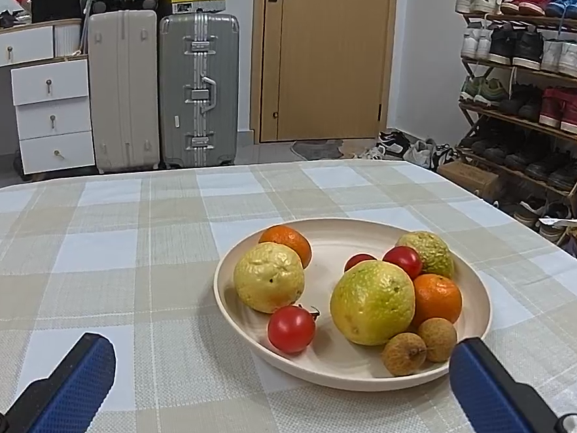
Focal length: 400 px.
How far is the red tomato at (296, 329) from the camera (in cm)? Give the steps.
Physical span ≈ 2.8 cm
Edges: (267, 329), (314, 329)
Span in pixels = 314 - 267 = 47 px
Distance from the camera = focal length * physical span / span in pixels = 400 * 2.8 / 47 = 23.8 cm
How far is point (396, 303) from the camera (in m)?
0.220
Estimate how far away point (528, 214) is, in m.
1.440
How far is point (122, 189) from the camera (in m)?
0.476
